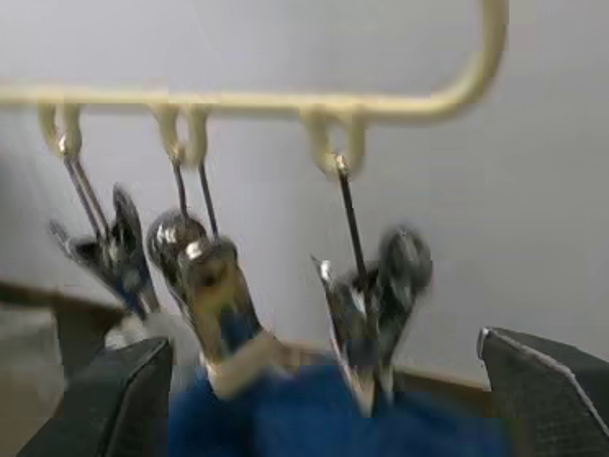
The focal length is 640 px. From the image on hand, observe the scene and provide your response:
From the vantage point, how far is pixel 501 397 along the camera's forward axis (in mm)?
102

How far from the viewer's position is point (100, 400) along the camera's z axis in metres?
0.076

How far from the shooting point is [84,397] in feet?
0.253

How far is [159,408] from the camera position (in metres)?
0.090

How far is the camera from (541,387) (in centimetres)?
8.6
